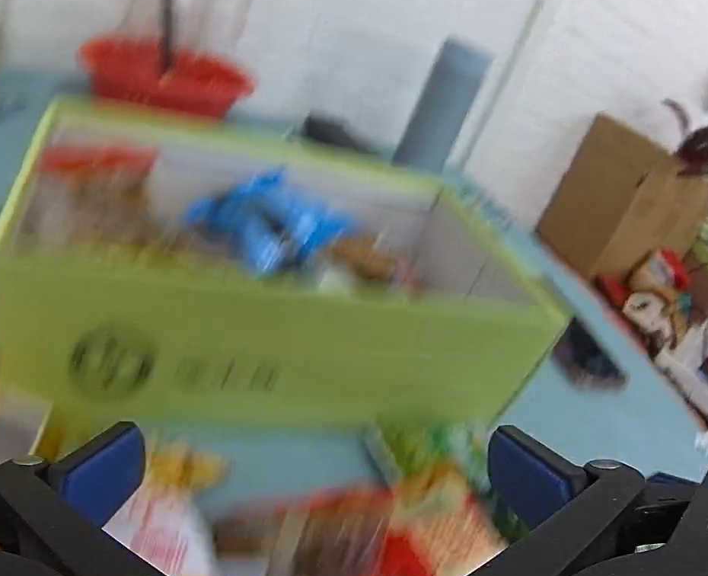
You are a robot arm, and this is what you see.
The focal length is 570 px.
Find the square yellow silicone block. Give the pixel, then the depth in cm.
Can't see any square yellow silicone block.
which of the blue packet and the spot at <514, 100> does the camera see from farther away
The spot at <514, 100>.
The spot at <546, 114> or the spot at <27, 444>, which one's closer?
The spot at <27, 444>.
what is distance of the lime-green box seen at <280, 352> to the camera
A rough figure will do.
Around 24 cm.
